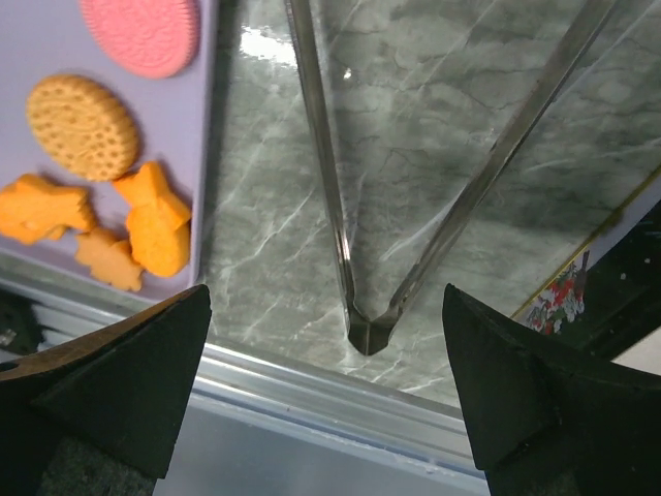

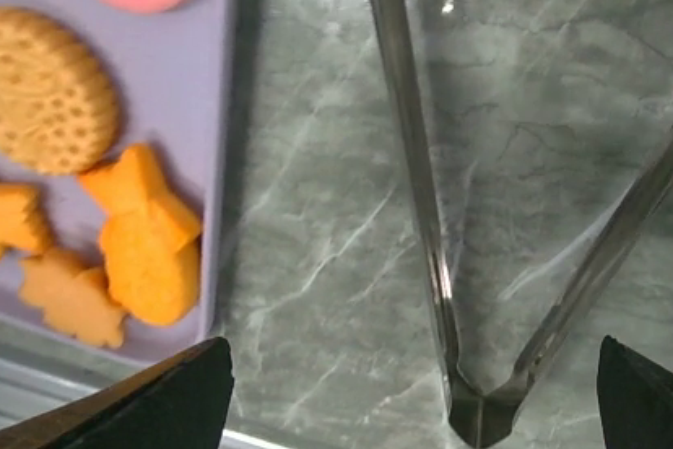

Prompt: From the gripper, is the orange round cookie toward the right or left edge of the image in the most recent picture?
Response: left

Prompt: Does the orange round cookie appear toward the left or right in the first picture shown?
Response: left

